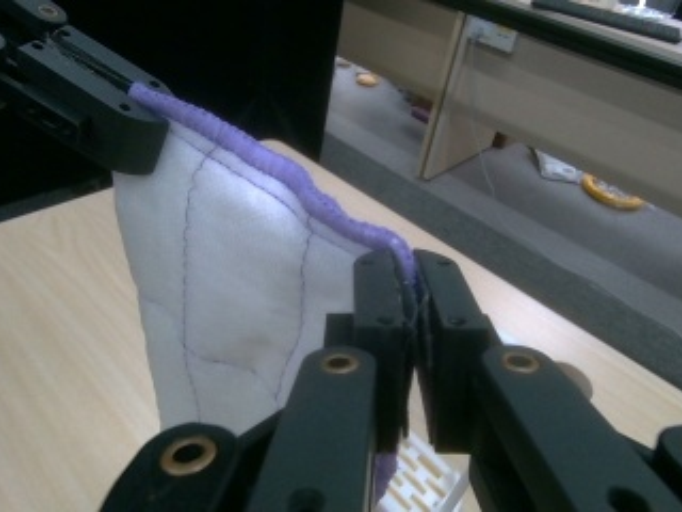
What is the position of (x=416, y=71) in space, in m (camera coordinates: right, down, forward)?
(0.297, -0.721, 1.798)

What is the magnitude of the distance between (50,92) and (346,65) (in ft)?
9.61

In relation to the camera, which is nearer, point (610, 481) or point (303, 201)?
point (610, 481)

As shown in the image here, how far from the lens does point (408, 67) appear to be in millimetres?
1814

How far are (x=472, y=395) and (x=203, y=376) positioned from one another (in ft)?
0.37

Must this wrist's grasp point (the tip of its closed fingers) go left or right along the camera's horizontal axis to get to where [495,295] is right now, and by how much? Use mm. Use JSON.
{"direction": "right", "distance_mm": 168}

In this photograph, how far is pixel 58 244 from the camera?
51.2cm

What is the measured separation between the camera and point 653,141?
1326 mm

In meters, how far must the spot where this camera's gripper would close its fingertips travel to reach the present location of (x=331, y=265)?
0.02

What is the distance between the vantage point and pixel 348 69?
9.317ft

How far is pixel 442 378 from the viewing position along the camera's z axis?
0.08 meters

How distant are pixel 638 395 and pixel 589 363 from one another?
0.05 m

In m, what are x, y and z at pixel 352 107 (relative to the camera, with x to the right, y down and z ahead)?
(0.063, -0.775, 2.422)

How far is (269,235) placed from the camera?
12.3 cm

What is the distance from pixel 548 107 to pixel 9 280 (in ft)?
5.04

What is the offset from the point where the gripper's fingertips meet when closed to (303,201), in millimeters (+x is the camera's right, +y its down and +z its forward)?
(-23, -21, 10)

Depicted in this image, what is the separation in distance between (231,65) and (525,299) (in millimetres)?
1273

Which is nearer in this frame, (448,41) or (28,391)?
(28,391)

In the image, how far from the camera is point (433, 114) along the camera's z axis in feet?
5.86

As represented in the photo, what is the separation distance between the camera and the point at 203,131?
135 millimetres

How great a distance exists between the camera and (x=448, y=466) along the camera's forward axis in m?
0.36

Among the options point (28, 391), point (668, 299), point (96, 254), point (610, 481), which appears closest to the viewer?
point (610, 481)

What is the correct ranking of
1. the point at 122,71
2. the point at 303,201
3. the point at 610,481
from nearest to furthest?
the point at 610,481, the point at 303,201, the point at 122,71

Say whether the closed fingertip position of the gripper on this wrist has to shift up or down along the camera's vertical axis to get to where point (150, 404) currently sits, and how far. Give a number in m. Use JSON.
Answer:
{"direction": "down", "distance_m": 0.115}

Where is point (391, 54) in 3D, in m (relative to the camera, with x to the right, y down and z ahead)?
(0.202, -0.807, 1.846)

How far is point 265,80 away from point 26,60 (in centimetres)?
156.0

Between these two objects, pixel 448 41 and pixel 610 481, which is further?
pixel 448 41
